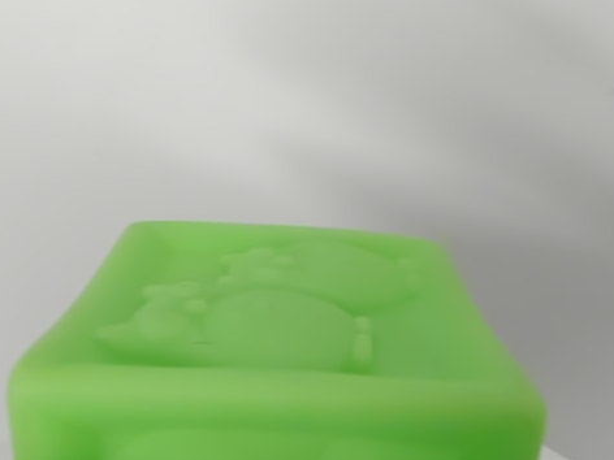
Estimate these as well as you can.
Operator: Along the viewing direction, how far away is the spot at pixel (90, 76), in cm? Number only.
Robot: 21.6
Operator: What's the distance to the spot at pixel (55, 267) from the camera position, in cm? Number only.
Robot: 23.4
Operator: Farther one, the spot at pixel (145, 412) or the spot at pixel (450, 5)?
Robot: spot at pixel (450, 5)
